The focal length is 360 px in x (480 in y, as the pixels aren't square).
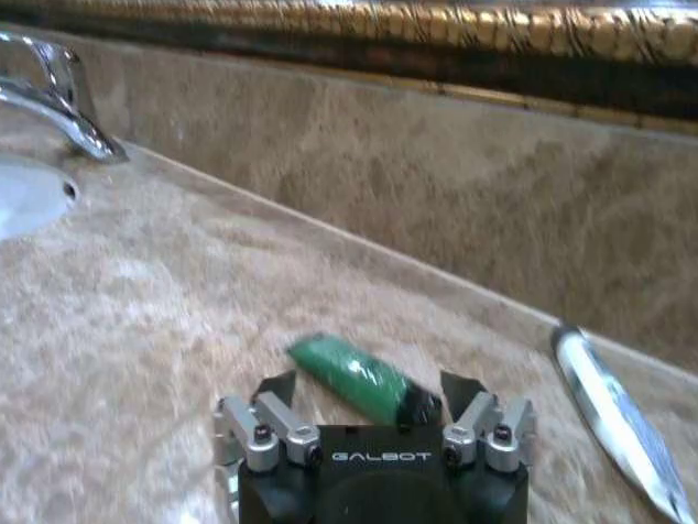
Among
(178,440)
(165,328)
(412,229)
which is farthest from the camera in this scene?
(412,229)

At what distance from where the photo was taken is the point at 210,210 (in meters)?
0.43

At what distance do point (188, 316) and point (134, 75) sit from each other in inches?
18.41

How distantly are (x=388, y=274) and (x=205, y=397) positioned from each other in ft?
0.62

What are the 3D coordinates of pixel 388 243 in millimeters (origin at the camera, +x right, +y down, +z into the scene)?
(42, -14, 381)

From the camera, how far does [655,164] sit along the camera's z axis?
245 millimetres

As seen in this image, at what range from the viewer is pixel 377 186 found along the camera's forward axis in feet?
1.23

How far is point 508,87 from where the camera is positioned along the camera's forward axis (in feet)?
0.94

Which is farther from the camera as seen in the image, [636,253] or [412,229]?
[412,229]

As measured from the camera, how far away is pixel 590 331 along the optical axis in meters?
0.29

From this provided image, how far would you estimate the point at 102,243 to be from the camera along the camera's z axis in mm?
350

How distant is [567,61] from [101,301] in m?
0.37

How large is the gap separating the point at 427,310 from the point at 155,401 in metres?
0.20

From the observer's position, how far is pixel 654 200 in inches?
9.79

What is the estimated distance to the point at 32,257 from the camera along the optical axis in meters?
0.32

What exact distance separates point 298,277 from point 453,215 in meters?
0.15

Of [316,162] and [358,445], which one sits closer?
[358,445]

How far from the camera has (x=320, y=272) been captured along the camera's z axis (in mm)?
340

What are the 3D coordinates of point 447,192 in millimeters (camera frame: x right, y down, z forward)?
(92, -48, 333)

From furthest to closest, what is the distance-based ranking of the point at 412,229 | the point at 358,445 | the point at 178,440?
the point at 412,229 > the point at 178,440 > the point at 358,445

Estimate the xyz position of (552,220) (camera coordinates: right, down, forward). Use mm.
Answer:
(165, -25, 288)

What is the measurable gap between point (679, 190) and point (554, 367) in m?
0.12
